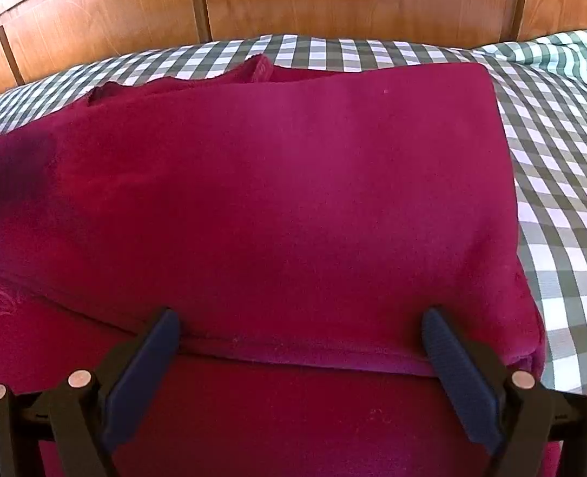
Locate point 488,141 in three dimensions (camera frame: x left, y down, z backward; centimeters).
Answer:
(-8.9, -4.3, -12.8)

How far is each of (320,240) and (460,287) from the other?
0.176 ft

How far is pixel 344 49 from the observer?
27.7 centimetres

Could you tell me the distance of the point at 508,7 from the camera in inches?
10.91

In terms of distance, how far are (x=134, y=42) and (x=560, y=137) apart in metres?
0.500

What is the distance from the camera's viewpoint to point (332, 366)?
0.099 metres

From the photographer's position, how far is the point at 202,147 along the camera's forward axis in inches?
5.38

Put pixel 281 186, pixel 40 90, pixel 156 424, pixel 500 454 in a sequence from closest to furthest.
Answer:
1. pixel 500 454
2. pixel 156 424
3. pixel 281 186
4. pixel 40 90

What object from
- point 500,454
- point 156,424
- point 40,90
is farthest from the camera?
point 40,90

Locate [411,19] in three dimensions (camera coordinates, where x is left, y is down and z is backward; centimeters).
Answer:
(-14.2, -26.3, -31.9)

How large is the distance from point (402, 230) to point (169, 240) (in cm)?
8.7

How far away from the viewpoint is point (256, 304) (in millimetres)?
110

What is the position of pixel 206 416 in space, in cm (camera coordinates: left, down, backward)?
(2.8, 5.7, -9.3)

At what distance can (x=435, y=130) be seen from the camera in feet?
0.430

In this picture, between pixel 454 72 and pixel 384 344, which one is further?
pixel 454 72

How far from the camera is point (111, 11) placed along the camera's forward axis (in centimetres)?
31.5

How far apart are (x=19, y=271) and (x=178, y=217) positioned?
0.092 metres

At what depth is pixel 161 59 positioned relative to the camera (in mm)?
291

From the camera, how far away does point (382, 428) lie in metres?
0.087

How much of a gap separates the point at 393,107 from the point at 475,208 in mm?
59

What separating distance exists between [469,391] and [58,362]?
0.461 feet

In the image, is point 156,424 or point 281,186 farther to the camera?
point 281,186

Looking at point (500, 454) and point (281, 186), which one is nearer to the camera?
point (500, 454)
